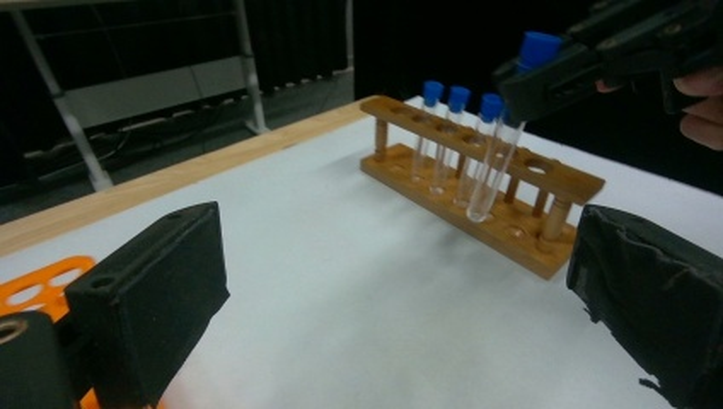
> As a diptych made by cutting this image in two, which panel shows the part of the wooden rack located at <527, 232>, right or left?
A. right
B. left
A
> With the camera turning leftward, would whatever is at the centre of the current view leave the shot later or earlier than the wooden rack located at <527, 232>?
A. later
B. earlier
A
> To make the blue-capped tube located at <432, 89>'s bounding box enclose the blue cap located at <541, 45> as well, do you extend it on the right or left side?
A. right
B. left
A
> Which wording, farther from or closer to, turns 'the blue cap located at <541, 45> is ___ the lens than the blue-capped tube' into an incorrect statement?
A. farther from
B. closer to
A
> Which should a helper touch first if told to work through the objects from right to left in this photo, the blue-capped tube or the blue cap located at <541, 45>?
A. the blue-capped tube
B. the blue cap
B
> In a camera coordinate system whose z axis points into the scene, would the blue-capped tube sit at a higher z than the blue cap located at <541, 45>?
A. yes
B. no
A
